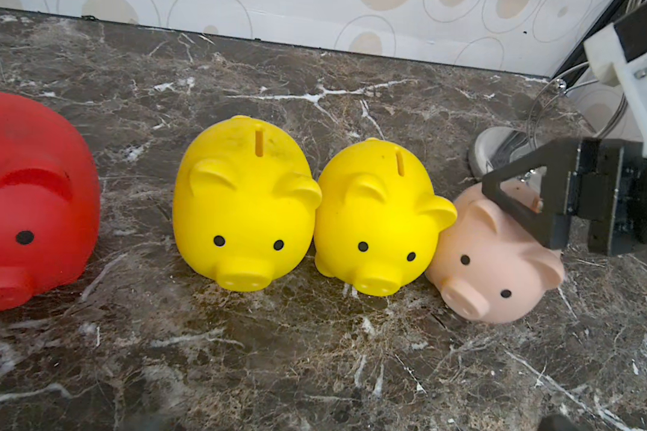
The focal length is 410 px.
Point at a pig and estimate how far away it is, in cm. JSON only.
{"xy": [249, 194], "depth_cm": 24.8}
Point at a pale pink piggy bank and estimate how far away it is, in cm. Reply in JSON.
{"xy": [493, 272], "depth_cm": 31.3}
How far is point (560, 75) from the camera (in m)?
0.772
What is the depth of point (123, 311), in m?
0.278
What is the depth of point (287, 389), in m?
0.284
